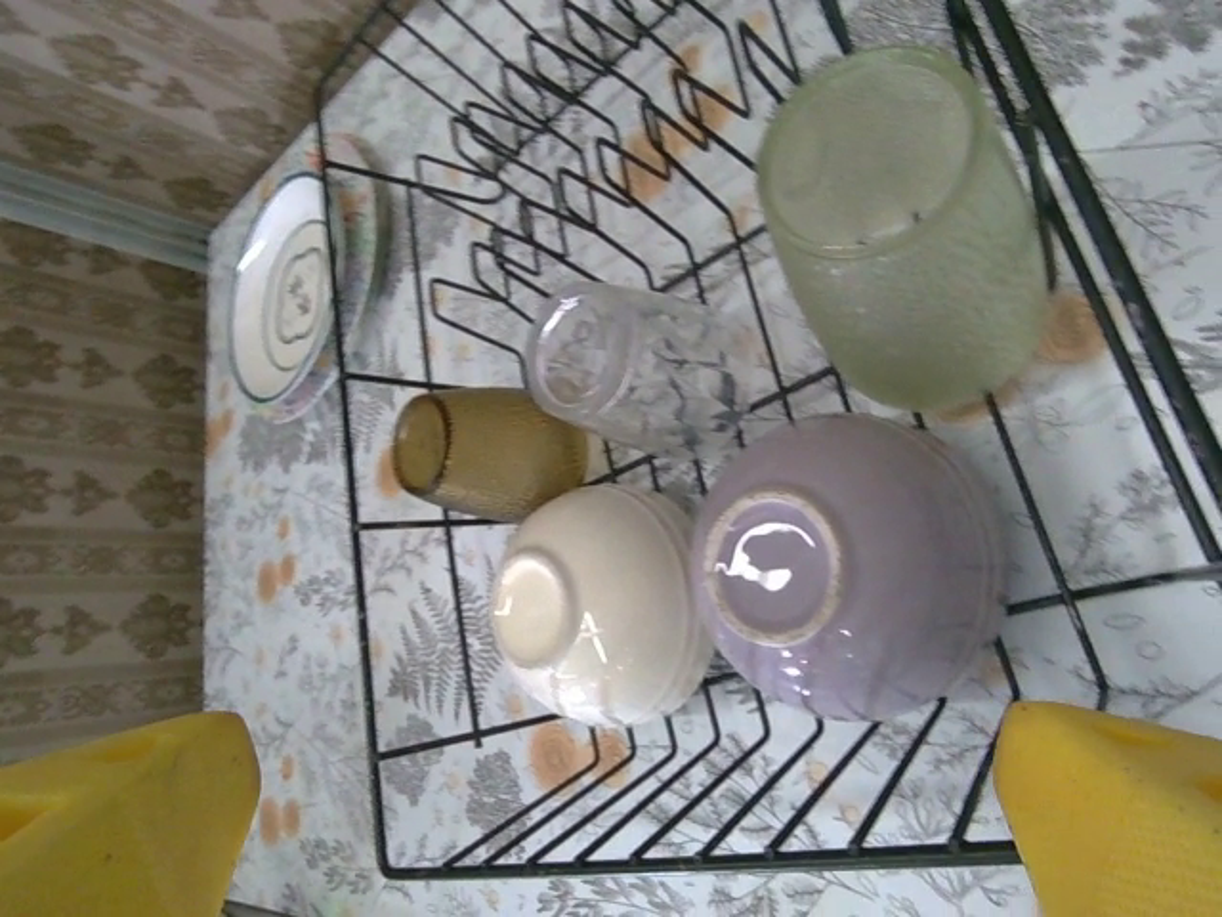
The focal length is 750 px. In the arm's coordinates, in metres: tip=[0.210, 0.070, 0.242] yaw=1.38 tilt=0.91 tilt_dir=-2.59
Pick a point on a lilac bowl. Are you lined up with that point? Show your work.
Lilac bowl: pixel (850, 558)
Spot straight below the gripper: (1049, 639)
Error right in the image ~ -0.034 m
Error up in the image ~ 0.028 m
Image right, in the arm's axes = (cos(yaw), sin(yaw)) = (cos(1.38), sin(1.38)) = (0.190, 0.982)
Image up, in the arm's axes = (-sin(yaw), cos(yaw)) = (-0.982, 0.190)
Move = error right * image right + error up * image up = -0.034 * (0.190, 0.982) + 0.028 * (-0.982, 0.190) = (-0.034, -0.028) m
New position = tip + move = (0.210, 0.070) + (-0.034, -0.028) = (0.176, 0.042) m
Distance to move = sqrt((-0.034)**2 + (-0.028)**2) = 0.044 m
Lined up (within 0.02 m)? 0.044 >= 0.02, so no
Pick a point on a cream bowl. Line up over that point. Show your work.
Cream bowl: pixel (600, 635)
Spot straight below the gripper: (1049, 639)
Error right in the image ~ -0.147 m
Error up in the image ~ 0.003 m
Image right, in the arm's axes = (cos(yaw), sin(yaw)) = (cos(1.38), sin(1.38)) = (0.190, 0.982)
Image up, in the arm's axes = (-sin(yaw), cos(yaw)) = (-0.982, 0.190)
Move = error right * image right + error up * image up = -0.147 * (0.190, 0.982) + 0.003 * (-0.982, 0.190) = (-0.031, -0.144) m
New position = tip + move = (0.210, 0.070) + (-0.031, -0.144) = (0.179, -0.074) m
Distance to move = sqrt((-0.031)**2 + (-0.144)**2) = 0.147 m
Lined up before the move (within 0.02 m)? 0.147 >= 0.02, so no
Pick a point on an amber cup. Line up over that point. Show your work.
Amber cup: pixel (478, 449)
Spot straight below the gripper: (1049, 639)
Error right in the image ~ -0.210 m
Error up in the image ~ 0.087 m
Image right, in the arm's axes = (cos(yaw), sin(yaw)) = (cos(1.38), sin(1.38)) = (0.190, 0.982)
Image up, in the arm's axes = (-sin(yaw), cos(yaw)) = (-0.982, 0.190)
Move = error right * image right + error up * image up = -0.210 * (0.190, 0.982) + 0.087 * (-0.982, 0.190) = (-0.125, -0.190) m
New position = tip + move = (0.210, 0.070) + (-0.125, -0.190) = (0.085, -0.120) m
Distance to move = sqrt((-0.125)**2 + (-0.190)**2) = 0.227 m
Lined up before the move (within 0.02 m)? 0.227 >= 0.02, so no
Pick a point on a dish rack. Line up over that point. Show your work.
Dish rack: pixel (673, 768)
Spot straight below the gripper: (1049, 639)
Error right in the image ~ -0.174 m
Error up in the image ~ -0.066 m
Image right, in the arm's axes = (cos(yaw), sin(yaw)) = (cos(1.38), sin(1.38)) = (0.190, 0.982)
Image up, in the arm's axes = (-sin(yaw), cos(yaw)) = (-0.982, 0.190)
Move = error right * image right + error up * image up = -0.174 * (0.190, 0.982) + (-0.066) * (-0.982, 0.190) = (0.032, -0.183) m
New position = tip + move = (0.210, 0.070) + (0.032, -0.183) = (0.242, -0.113) m
Distance to move = sqrt(0.032**2 + (-0.183)**2) = 0.186 m
Lined up before the move (within 0.02 m)? 0.186 >= 0.02, so no
